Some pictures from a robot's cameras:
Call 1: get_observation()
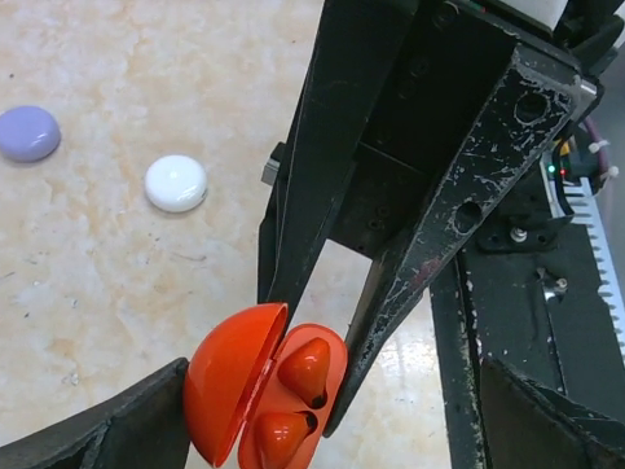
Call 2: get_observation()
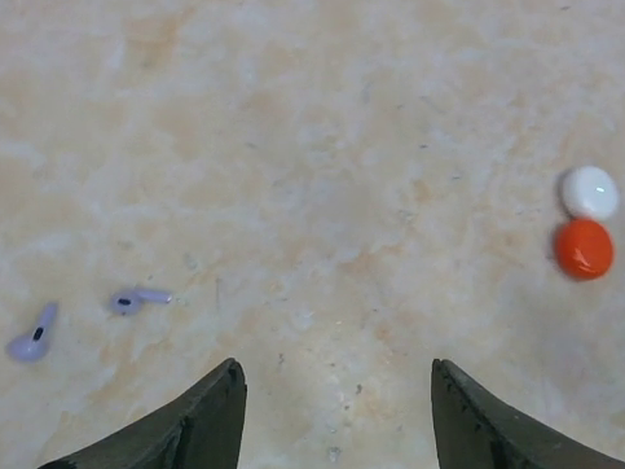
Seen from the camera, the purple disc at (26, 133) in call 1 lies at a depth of 16.0 inches.
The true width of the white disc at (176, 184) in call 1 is 2.0 inches.
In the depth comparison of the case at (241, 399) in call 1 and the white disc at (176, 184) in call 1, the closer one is the case.
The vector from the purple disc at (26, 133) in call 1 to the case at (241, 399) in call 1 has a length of 15.6 inches.
